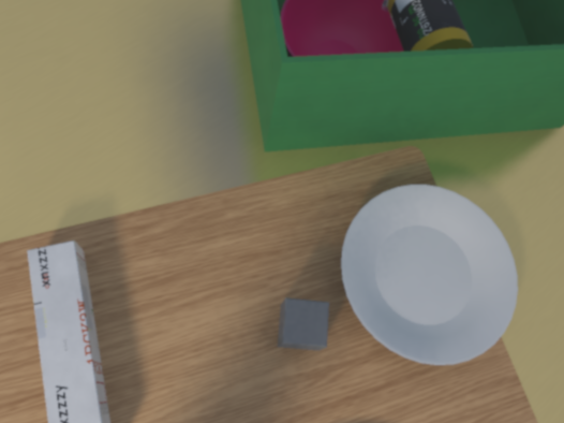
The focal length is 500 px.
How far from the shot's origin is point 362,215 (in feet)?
1.817

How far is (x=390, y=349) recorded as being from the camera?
0.505m

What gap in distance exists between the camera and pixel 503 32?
698 mm

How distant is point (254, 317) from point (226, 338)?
36 millimetres

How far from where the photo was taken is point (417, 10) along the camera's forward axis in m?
0.520

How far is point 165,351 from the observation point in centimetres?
50.1

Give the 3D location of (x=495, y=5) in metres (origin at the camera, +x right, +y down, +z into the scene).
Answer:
(0.308, -0.295, 0.714)

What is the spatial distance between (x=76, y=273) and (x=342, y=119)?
1.031ft

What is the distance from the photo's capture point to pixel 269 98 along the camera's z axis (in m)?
0.516

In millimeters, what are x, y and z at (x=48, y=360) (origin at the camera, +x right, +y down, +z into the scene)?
(-210, 134, 451)

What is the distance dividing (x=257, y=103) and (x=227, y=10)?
0.147m

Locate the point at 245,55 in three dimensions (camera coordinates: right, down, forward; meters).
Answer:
(-0.047, -0.198, 0.635)

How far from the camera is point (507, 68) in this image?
496mm

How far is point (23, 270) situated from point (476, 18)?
65.9 centimetres

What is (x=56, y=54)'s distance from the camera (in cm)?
60.2

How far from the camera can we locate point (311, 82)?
468mm
